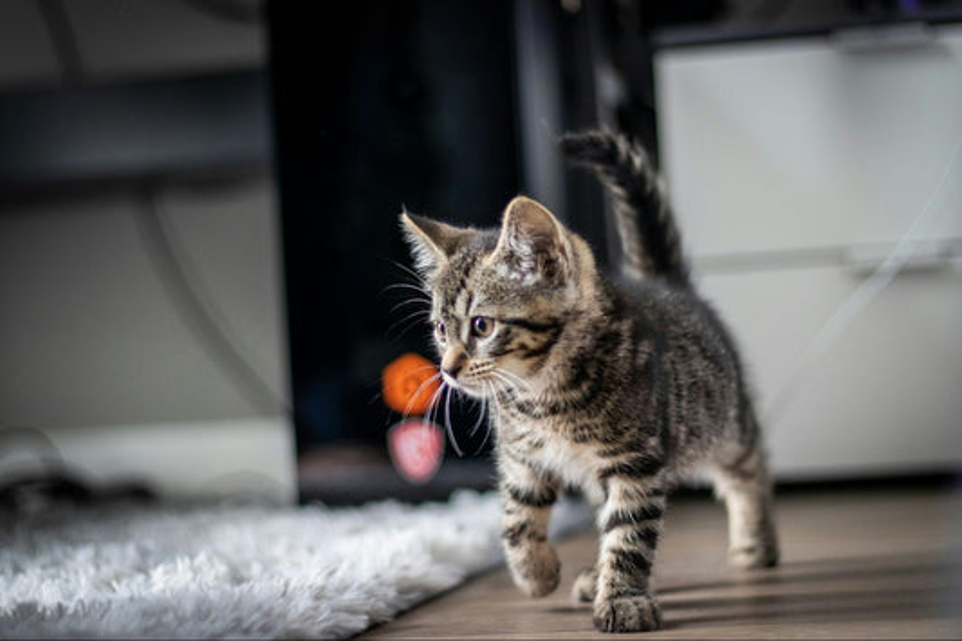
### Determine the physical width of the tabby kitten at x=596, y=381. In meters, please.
0.106 meters

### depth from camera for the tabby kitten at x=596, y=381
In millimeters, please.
636 millimeters

